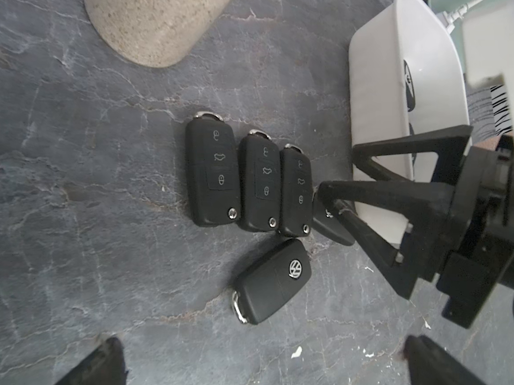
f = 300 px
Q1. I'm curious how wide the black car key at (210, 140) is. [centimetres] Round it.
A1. 3 cm

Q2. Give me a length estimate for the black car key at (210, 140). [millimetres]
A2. 69 mm

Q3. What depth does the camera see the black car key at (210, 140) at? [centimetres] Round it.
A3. 19 cm

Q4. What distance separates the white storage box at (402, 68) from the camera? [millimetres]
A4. 266 mm

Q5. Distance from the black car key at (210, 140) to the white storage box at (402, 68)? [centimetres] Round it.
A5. 19 cm

